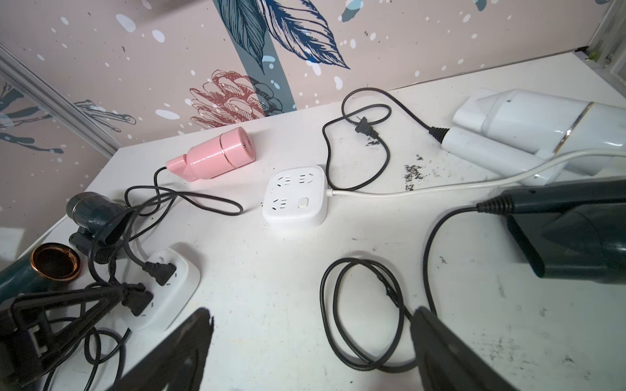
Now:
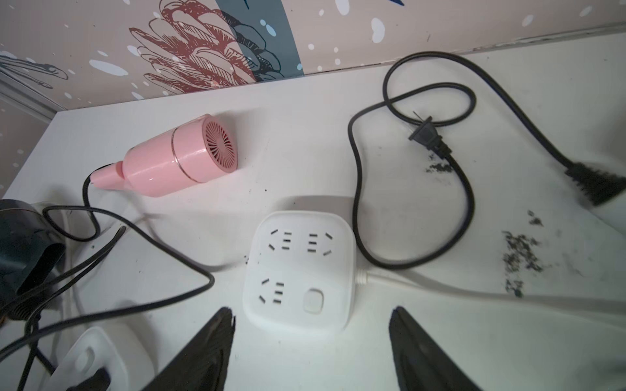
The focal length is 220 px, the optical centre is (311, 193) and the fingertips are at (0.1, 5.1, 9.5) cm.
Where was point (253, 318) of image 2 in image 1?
[268, 218]
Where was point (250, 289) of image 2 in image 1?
[267, 205]
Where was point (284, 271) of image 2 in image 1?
[286, 194]
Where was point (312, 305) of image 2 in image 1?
[302, 204]
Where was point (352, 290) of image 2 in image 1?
[324, 197]
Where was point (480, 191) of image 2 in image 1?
[393, 150]
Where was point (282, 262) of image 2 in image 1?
[285, 190]
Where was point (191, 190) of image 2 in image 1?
[228, 174]
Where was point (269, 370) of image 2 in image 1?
[278, 253]
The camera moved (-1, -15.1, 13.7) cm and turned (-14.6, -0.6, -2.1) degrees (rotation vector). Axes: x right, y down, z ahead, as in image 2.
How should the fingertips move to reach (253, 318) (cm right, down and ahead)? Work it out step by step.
In image 1: (268, 218)
Lens distortion: small
With the camera's turn undone = (268, 218) rotated by (14.6, 0.6, 2.1) degrees = (270, 160)
Parallax in y = 160 - 318 = -158 px
Pixels from centre = 160 - 193 = -33 px
Depth = (focal length × move down - pixels from centre × move ahead) / parallax = (220 × (-15.1) - (-33) × 13.7) / (-158) = (-3322 - (-452.1)) / (-158) = -2869.9 / (-158) = 18.2 cm
Right of the camera ≈ -4.8 cm
Down from the camera ≈ 9.7 cm
From the fingertips = (right, down, depth) - fingertips = (-4.8, 9.7, 18.2) - (0.1, 5.1, 9.5) = (-4.9, 4.6, 8.7) cm
Between the fingers? no
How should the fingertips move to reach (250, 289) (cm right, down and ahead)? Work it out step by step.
In image 1: (267, 205)
Lens distortion: small
With the camera's turn undone = (267, 205) rotated by (14.6, 0.6, 2.1) degrees = (269, 147)
Parallax in y = 147 - 289 = -142 px
Pixels from centre = 147 - 193 = -46 px
Depth = (focal length × move down - pixels from centre × move ahead) / parallax = (220 × (-15.1) - (-46) × 13.7) / (-142) = (-3322 - (-630.2)) / (-142) = -2691.8 / (-142) = 19.0 cm
Right of the camera ≈ -5.2 cm
Down from the camera ≈ 7.8 cm
From the fingertips = (right, down, depth) - fingertips = (-5.2, 7.8, 19.0) - (0.1, 5.1, 9.5) = (-5.3, 2.7, 9.5) cm
Between the fingers? no
